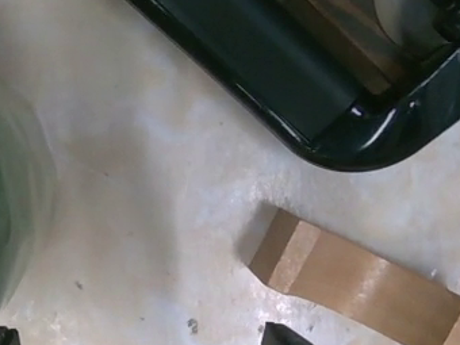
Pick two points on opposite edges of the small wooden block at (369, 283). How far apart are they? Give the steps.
Real span: about 2.5 cm
Endpoints: (353, 320), (382, 257)
Span in the image = sqrt((382 - 353)^2 + (320 - 257)^2) = 69 px
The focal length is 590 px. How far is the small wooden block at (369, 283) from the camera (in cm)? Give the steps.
Depth = focal length * real span / span in the image = 590 * 2.5 / 69 = 21.4 cm
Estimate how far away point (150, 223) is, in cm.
20.8
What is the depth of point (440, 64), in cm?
15.6
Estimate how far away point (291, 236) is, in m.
0.19
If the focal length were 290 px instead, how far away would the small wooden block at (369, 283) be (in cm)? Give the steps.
Depth = focal length * real span / span in the image = 290 * 2.5 / 69 = 10.5 cm
